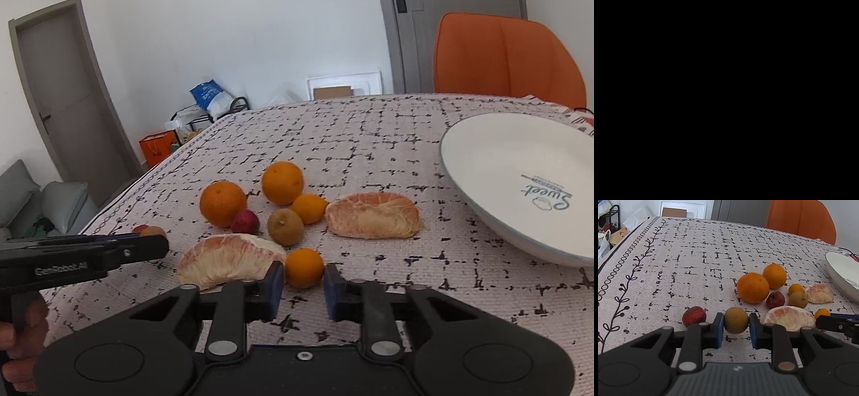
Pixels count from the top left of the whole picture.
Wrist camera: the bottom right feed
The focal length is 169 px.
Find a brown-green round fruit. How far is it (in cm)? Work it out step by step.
Pixel: (736, 320)
Opposite edges: (736, 306), (736, 334)
Span in the image = 334 - 306 = 28 px
Real span ≈ 2.3 cm
Depth = focal length × real span / span in the image = 169 × 2.3 / 28 = 13.9 cm
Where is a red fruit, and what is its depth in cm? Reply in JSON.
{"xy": [694, 316], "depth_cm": 16.0}
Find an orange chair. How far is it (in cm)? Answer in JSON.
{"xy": [800, 215], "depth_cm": 83.1}
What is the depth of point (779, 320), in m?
0.185
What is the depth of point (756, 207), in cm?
165.5
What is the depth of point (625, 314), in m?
0.156
